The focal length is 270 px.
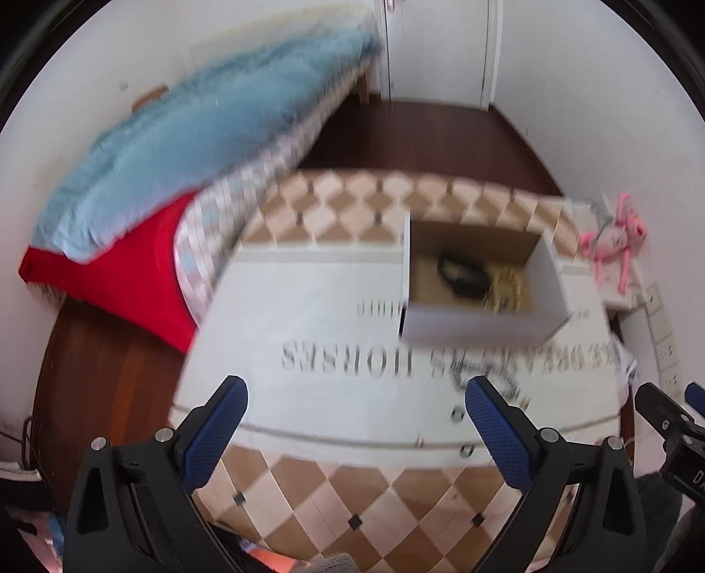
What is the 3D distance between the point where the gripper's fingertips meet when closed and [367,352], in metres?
0.159

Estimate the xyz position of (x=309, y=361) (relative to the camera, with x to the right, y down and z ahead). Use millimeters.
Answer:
(-49, 67, 287)

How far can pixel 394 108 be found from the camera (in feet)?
5.619

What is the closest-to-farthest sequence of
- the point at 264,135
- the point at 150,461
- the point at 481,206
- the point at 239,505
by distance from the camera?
the point at 150,461, the point at 239,505, the point at 481,206, the point at 264,135

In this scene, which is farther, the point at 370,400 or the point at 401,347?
the point at 401,347

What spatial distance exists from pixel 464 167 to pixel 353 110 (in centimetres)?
108.8

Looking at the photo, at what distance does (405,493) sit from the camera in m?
0.206

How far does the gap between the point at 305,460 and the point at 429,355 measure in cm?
16.9

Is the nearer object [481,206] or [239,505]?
[239,505]

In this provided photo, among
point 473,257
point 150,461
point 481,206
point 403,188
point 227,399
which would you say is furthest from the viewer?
point 403,188

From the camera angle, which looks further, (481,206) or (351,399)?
(481,206)

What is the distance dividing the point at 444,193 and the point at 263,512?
1.679ft

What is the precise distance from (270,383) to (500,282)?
30.5cm

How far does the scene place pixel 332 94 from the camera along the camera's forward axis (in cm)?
84.2

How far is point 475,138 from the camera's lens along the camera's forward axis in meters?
1.400

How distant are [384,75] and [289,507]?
2510mm

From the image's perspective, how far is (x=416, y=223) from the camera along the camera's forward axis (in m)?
0.298

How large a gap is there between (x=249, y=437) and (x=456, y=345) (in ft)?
0.807

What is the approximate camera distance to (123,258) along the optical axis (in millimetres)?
388

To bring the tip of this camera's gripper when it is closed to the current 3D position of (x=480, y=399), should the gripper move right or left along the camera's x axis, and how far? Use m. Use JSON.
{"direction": "right", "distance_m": 0.051}

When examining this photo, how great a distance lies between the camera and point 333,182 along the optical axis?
0.452 m

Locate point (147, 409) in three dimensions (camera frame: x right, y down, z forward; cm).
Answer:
(-72.8, 38.5, 68.6)

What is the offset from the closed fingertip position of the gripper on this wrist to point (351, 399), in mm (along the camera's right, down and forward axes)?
(-3, 66, 131)

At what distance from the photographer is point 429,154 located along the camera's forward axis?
1.289m

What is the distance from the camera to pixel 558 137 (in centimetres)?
88.1

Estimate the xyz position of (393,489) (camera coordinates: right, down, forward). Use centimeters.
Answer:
(3.7, 18.1, 20.9)

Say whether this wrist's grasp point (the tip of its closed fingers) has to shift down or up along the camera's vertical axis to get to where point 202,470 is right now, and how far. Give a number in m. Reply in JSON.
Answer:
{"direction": "down", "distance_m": 0.020}
